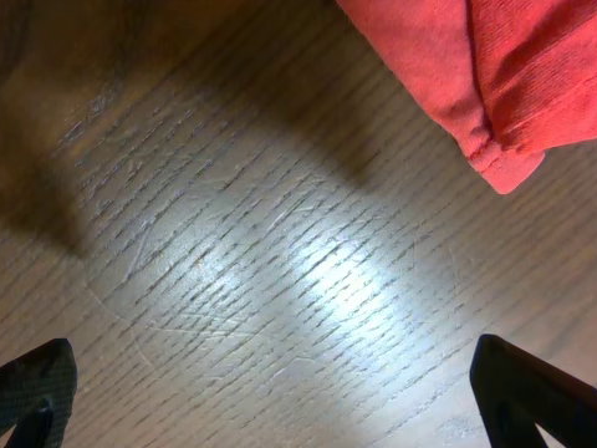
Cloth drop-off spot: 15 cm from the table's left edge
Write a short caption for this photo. A red cloth rests on a scratched brown wooden surface, with dark gripper fingers at the lower corners.
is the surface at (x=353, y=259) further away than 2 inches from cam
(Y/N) Y
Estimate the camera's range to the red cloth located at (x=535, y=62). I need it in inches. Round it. approximately 4 inches
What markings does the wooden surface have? It has dark diagonal grain lines and light scratches.
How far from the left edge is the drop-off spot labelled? The drop-off spot is labelled as 15 cm from the table's left edge.
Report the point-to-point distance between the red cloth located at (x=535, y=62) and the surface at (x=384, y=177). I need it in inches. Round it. approximately 2 inches
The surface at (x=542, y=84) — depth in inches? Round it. approximately 4 inches
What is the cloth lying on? The cloth is lying on a wooden surface.
